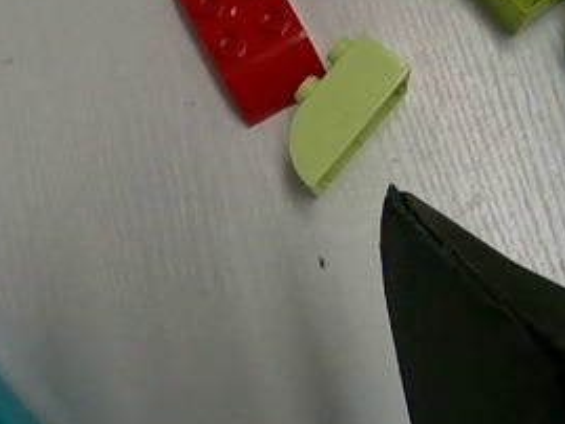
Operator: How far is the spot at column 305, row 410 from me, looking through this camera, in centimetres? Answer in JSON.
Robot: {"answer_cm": 27.4}
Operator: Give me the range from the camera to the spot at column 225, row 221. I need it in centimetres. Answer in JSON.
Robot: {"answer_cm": 28.2}
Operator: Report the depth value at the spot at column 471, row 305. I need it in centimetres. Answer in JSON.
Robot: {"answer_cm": 10.2}
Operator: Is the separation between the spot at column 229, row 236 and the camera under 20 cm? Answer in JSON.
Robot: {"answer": false}
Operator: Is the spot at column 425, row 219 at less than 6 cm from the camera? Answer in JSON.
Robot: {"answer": false}
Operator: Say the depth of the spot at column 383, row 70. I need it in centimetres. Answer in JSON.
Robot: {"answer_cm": 25.0}
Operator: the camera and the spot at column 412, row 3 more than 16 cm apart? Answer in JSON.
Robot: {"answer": true}
